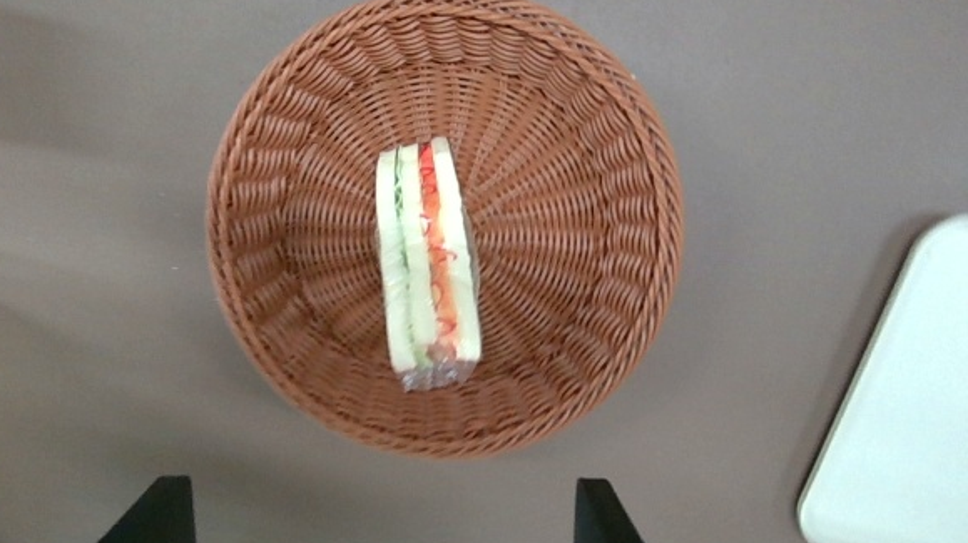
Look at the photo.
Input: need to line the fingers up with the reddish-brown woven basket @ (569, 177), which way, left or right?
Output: right
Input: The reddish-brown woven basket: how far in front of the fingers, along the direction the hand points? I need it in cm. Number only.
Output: 28.1
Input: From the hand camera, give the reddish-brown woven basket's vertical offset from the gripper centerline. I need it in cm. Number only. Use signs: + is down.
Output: -7.4
